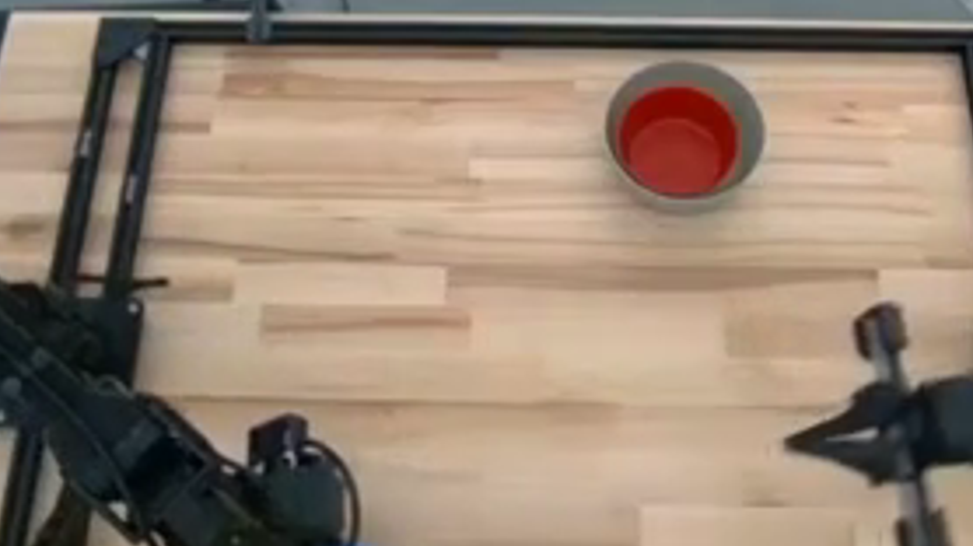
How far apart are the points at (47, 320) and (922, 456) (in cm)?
68.1
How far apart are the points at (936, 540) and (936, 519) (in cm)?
1.4
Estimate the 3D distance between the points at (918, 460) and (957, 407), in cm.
6.7
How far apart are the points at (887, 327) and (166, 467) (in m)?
0.525
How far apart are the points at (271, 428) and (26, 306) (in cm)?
21.5
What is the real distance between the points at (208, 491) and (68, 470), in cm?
9.3
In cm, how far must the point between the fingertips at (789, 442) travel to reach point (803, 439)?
1.0
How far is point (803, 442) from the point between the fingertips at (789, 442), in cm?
1.1
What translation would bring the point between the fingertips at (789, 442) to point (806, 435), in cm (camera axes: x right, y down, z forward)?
1.1, -0.6, -0.5
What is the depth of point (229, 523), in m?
0.746
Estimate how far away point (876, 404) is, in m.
0.788
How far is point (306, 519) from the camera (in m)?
0.825
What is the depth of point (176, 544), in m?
0.754
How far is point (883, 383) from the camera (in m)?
0.788
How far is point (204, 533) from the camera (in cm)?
72.7
